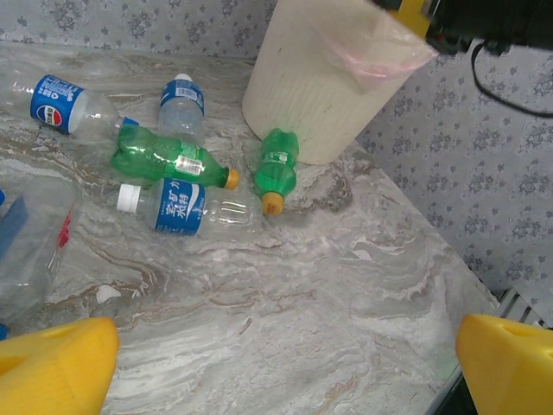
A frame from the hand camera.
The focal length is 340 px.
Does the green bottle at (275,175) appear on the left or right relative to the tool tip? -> The green bottle at (275,175)? left.
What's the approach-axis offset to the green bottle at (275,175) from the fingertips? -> 38.2cm along the approach axis.
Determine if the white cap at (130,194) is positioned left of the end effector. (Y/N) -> Y.
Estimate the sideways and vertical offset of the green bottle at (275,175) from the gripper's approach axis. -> Shift 1.3cm left and 9.2cm down.
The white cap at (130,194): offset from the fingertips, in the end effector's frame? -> It's 16.6cm left, 7.1cm down and 26.3cm forward.
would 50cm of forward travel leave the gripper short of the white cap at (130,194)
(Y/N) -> N.
